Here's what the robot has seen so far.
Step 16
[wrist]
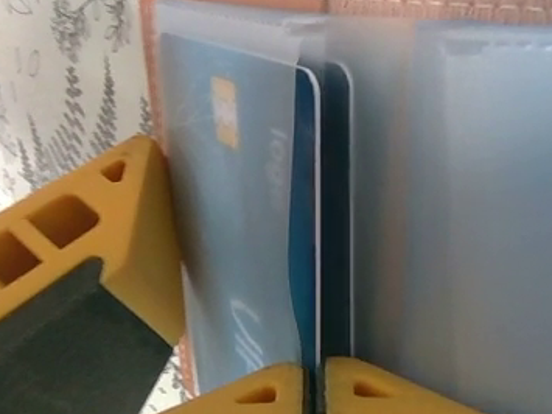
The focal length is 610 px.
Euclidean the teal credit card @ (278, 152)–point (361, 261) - 0.021m.
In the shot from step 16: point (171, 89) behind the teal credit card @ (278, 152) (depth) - 0.029m.
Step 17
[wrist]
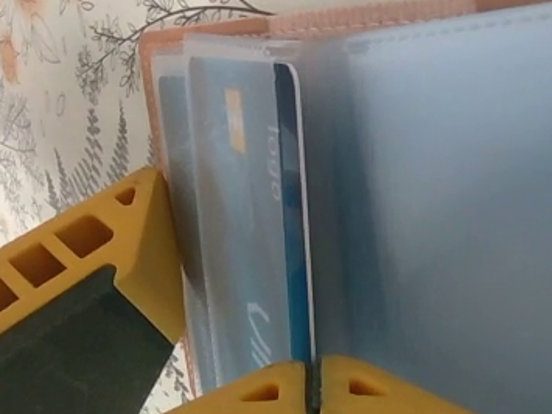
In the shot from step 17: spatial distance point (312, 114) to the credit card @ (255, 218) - 0.023m.
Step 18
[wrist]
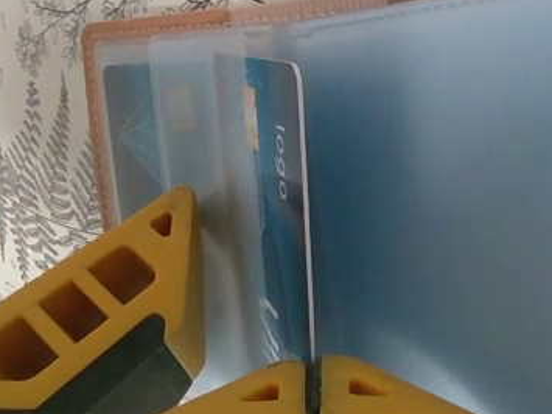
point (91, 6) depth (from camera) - 0.171m.
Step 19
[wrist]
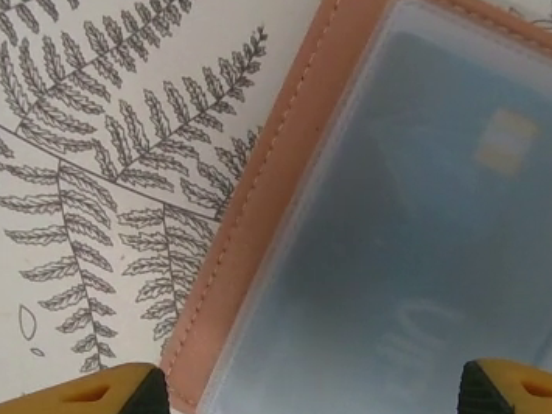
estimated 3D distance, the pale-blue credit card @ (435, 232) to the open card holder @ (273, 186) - 0.033m.
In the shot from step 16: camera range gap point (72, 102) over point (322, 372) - 0.091m.
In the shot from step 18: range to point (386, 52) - 0.089m.
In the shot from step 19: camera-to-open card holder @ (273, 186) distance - 0.122m.
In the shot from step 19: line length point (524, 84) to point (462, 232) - 0.030m.
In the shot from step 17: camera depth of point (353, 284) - 0.109m.
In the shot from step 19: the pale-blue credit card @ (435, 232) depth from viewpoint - 0.116m.
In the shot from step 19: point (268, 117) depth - 0.122m.
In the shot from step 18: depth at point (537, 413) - 0.089m.
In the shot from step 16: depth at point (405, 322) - 0.089m.
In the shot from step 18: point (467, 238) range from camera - 0.087m.
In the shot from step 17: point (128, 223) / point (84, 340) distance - 0.027m.
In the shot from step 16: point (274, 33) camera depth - 0.089m.
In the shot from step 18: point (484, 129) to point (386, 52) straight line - 0.019m.
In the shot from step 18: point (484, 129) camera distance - 0.083m.
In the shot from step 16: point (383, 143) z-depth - 0.083m.
